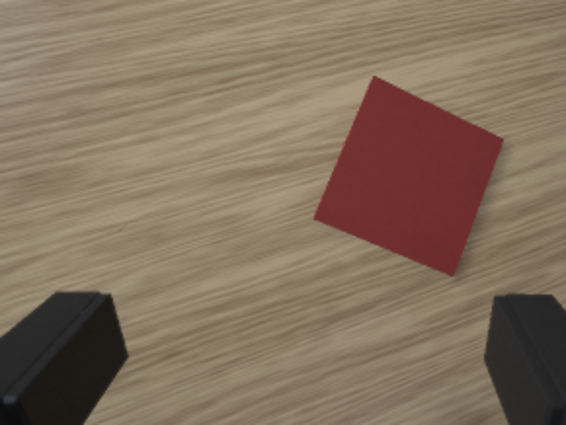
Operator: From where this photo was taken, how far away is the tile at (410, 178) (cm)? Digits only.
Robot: 15.9
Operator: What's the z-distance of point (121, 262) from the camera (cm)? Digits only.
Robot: 15.9
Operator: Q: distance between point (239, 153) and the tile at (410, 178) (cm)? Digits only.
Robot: 7.0
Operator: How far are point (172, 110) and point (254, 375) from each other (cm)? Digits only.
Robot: 10.6
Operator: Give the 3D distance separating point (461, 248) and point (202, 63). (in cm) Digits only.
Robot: 12.9
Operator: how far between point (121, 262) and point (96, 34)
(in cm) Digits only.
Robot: 8.5
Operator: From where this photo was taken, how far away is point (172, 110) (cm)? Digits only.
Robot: 15.8
